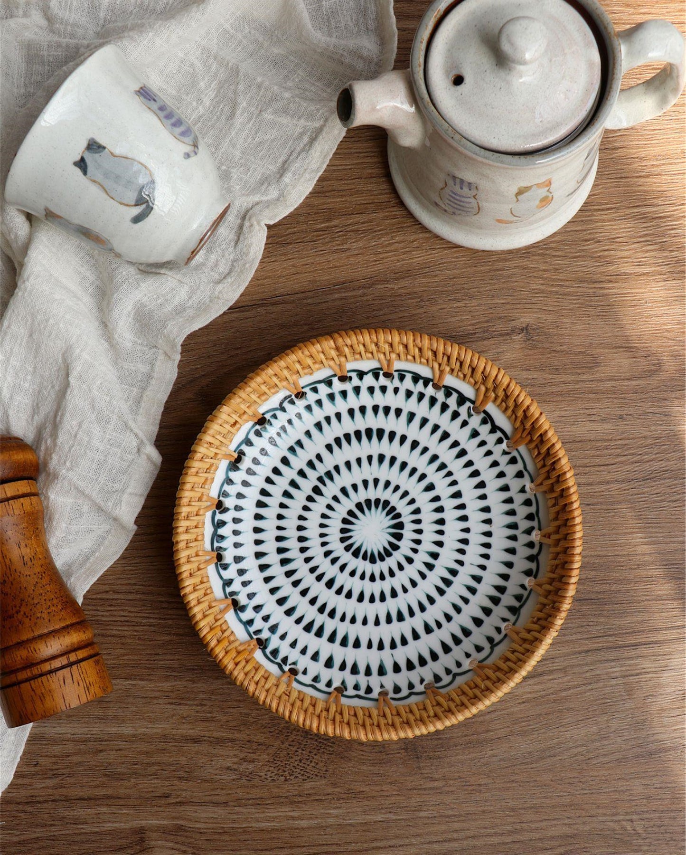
> How wide is the rattan woven rim at 546,585, so I know how far to open the claw?
0.200 meters
> Set the gripper width for the woven rattan plate at 379,534: how wide is it?
0.205 meters
> Check which of the lid knob at 522,40 and the rattan woven rim at 546,585 is farther from the camera.
The rattan woven rim
> Is the lid knob at 522,40 more than 0.05 meters wide, edge to edge?
No
> Any idea how wide the teapot spout at 383,107 is?
0.025 meters
